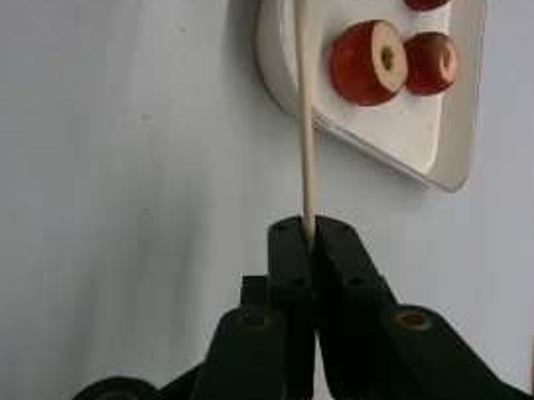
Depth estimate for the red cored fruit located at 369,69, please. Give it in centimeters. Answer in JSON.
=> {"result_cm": 15.3}
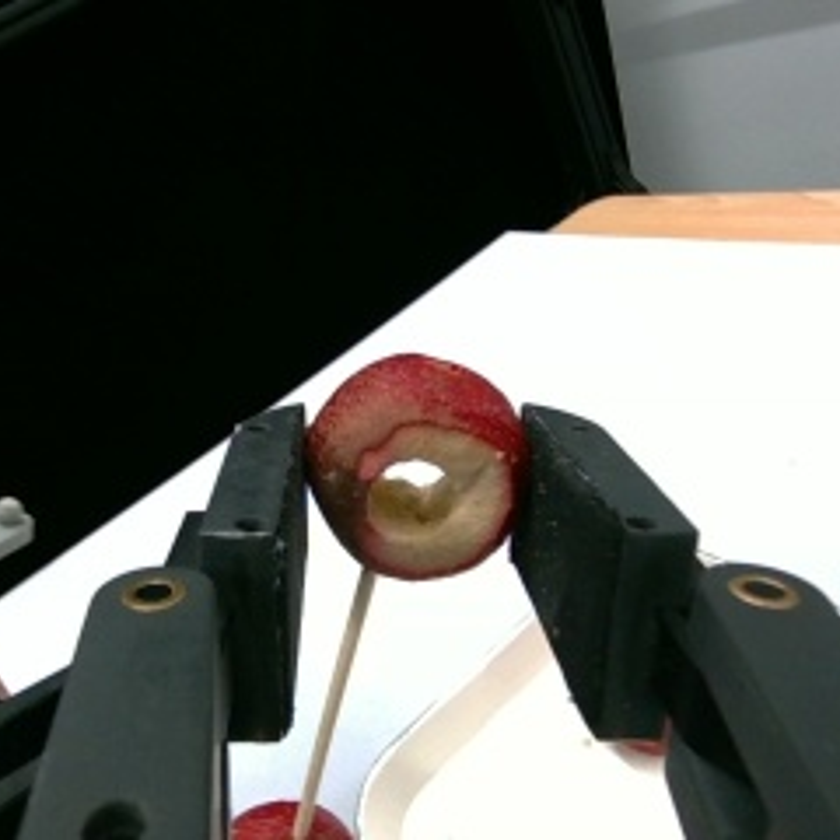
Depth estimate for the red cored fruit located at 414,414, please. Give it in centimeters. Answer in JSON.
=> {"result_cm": 8.9}
